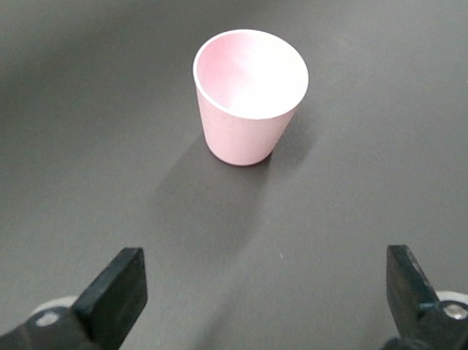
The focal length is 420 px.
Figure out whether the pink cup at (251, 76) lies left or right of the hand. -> Left for the pink cup at (251, 76).
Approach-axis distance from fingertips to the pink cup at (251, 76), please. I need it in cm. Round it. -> About 16 cm along the axis.
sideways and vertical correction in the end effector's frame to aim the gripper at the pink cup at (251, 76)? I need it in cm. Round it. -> Shift 2 cm left and 8 cm up.
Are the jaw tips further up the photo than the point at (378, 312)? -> Yes.
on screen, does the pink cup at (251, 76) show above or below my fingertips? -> The pink cup at (251, 76) appears above the fingertips in the picture.
